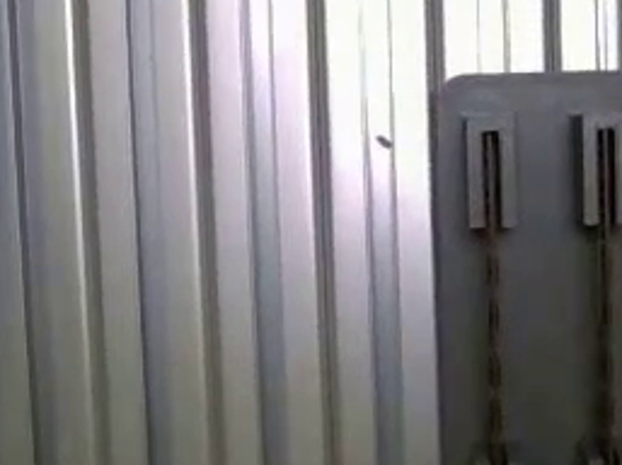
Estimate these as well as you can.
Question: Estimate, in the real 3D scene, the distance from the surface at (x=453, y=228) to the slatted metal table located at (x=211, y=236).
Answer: 8.3 cm

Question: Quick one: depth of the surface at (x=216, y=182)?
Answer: 33.2 cm

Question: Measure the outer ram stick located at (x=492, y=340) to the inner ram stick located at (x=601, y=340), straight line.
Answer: 3.7 cm

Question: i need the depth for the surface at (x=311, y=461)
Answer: 33.5 cm

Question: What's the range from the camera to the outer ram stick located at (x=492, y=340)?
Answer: 31.5 cm

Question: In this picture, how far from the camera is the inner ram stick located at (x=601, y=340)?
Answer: 31.1 cm

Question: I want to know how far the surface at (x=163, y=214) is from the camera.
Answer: 33.5 cm

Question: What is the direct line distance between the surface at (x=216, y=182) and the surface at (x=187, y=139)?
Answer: 1.8 cm

